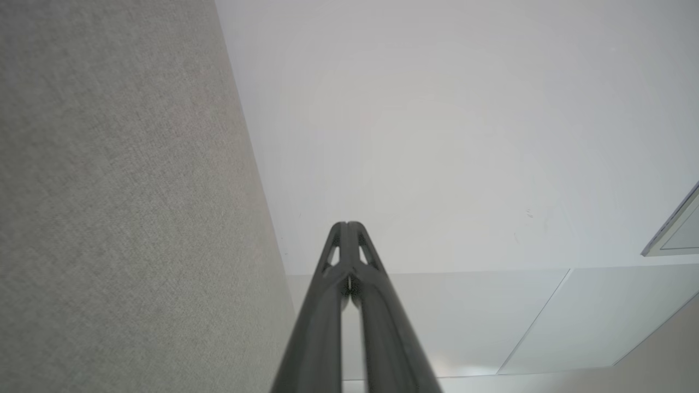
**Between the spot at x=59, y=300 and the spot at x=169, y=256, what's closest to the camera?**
The spot at x=59, y=300 is closer to the camera.

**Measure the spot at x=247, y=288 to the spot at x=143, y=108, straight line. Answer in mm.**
Roughly 244 mm.

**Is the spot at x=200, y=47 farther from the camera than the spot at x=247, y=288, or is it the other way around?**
I'd go with the spot at x=247, y=288.

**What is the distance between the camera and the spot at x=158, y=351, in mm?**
Depth: 190 mm.

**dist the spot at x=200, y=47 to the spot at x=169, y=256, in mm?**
204 mm

